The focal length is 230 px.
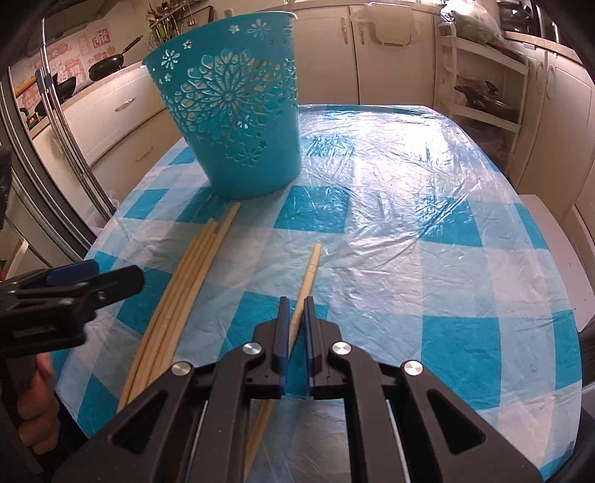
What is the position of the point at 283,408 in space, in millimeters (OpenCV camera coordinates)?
(-7, 80, 95)

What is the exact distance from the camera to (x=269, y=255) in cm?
16.1

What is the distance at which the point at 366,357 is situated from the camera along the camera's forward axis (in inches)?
2.85

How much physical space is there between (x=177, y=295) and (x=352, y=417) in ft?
0.460

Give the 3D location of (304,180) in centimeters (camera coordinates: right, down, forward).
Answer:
(0.7, -6.5, 21.3)

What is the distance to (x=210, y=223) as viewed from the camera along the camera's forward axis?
191 mm

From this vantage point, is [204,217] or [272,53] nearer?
[272,53]

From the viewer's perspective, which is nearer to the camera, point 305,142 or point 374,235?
point 374,235

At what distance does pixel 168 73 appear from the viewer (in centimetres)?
10.5

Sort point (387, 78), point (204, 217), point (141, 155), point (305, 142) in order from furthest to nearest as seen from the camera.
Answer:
point (141, 155) → point (387, 78) → point (305, 142) → point (204, 217)

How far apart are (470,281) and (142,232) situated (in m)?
0.301

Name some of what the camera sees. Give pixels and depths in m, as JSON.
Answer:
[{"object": "teal basket", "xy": [238, 111], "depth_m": 0.139}, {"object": "single chopstick", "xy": [310, 269], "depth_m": 0.149}]

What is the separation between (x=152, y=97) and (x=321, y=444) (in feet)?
4.978

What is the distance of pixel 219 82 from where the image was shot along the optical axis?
117 millimetres

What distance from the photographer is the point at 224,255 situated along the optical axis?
6.64 inches

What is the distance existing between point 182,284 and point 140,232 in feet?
0.380

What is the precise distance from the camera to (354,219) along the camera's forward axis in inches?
6.68

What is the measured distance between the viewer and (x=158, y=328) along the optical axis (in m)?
0.129
